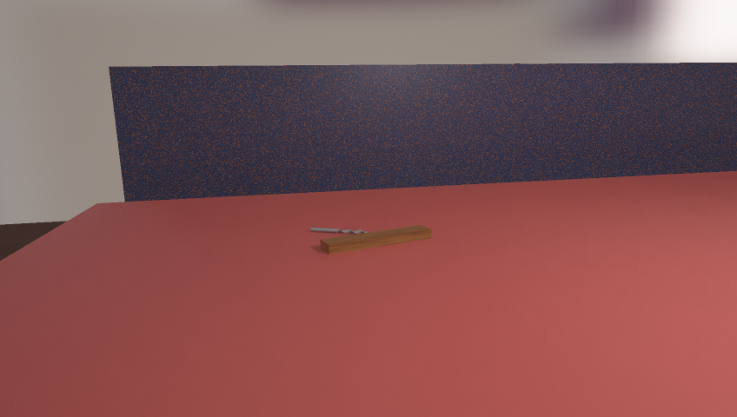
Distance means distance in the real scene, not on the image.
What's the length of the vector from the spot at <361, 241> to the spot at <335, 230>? ~71 millimeters
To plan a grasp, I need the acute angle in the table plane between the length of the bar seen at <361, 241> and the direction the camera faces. ~64°
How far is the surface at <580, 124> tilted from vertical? ~0°
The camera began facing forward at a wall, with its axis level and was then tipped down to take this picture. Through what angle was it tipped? ~12°
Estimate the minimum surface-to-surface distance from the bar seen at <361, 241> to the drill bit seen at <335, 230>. ~23 millimeters
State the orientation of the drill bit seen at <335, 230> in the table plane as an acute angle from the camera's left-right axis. ~16°
